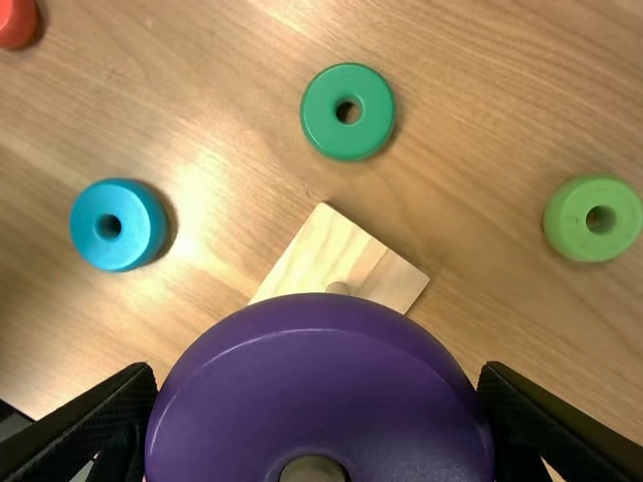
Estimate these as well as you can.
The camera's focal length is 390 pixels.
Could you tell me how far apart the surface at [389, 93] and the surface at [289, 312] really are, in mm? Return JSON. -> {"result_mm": 188}
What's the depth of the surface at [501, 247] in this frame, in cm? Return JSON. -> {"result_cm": 25.4}
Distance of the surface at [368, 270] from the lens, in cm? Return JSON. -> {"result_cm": 24.5}
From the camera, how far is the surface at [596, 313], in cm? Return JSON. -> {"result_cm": 25.6}
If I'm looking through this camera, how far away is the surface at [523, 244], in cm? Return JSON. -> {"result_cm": 25.3}
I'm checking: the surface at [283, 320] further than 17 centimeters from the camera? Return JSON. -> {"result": false}
